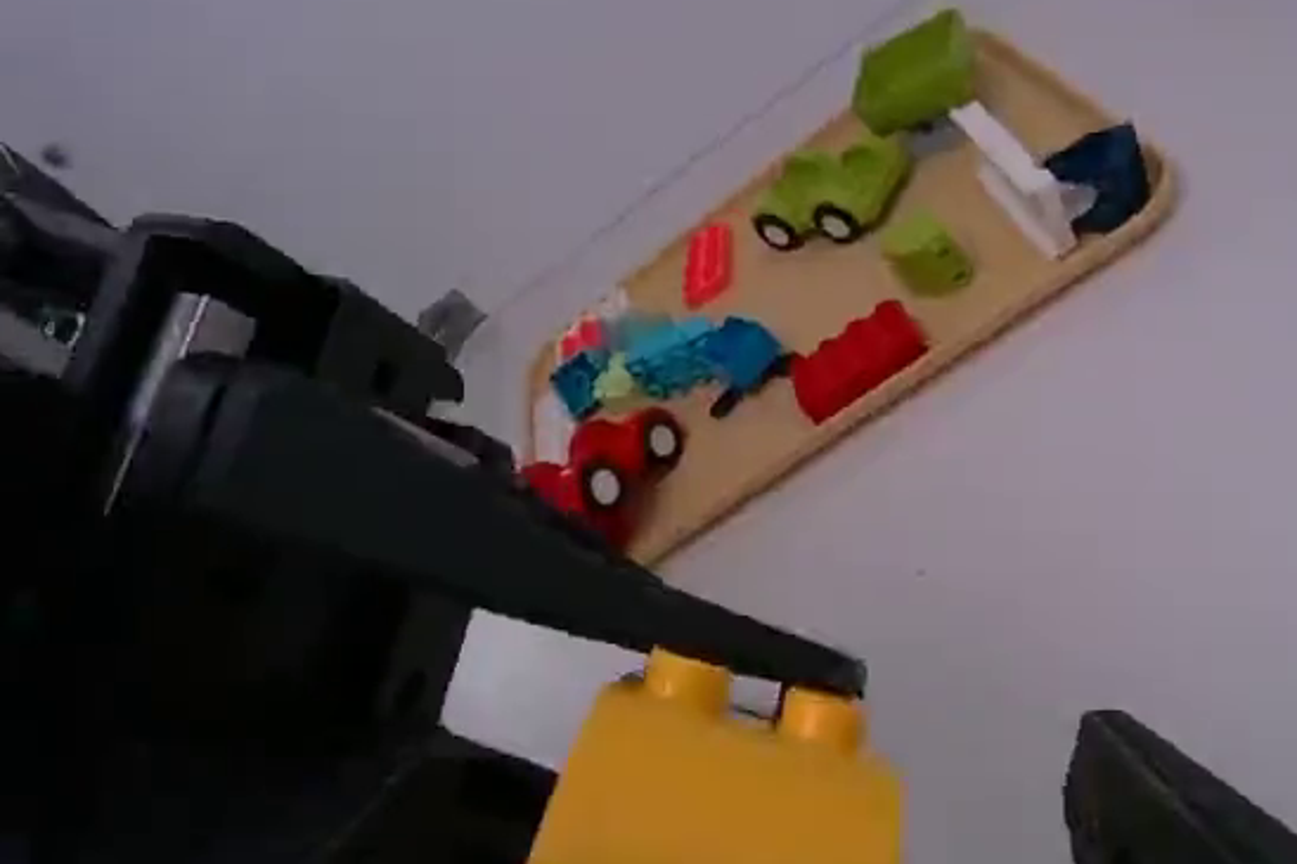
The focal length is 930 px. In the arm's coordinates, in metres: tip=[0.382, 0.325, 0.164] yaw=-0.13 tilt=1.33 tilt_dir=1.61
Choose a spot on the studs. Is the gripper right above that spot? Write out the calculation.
Studs: at (822, 718)
Spot straight below the gripper: (767, 767)
Offset right in the image ≈ 0.005 m
Offset up in the image ≈ 0.005 m
Image right, in the arm's axes = (cos(yaw), sin(yaw)) = (cos(-0.13), sin(-0.13)) = (0.992, -0.130)
Image up, in the arm's axes = (-sin(yaw), cos(yaw)) = (0.130, 0.992)
Move = offset right × image right + offset up × image up = 0.005 × (0.992, -0.130) + 0.005 × (0.130, 0.992) = (0.006, 0.004) m
Target = tip + move = (0.382, 0.325) + (0.006, 0.004) = (0.388, 0.329) m
Distance to move = √(0.006² + 0.004²) = 0.007 m
Lined up (within 0.02 m)? 0.007 < 0.02, so yes
